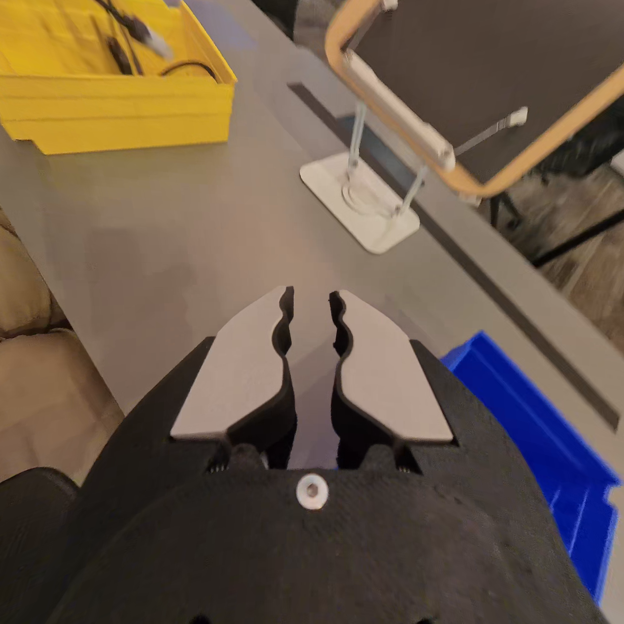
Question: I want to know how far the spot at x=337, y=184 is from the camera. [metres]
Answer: Its depth is about 0.513 m.

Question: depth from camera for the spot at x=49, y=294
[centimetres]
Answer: Looks like 36.8 cm.

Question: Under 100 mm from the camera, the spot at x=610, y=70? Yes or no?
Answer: no

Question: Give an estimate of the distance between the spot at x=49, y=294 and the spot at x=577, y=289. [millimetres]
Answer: About 2695 mm, straight-line.

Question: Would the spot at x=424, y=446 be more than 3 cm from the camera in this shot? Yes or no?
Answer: yes

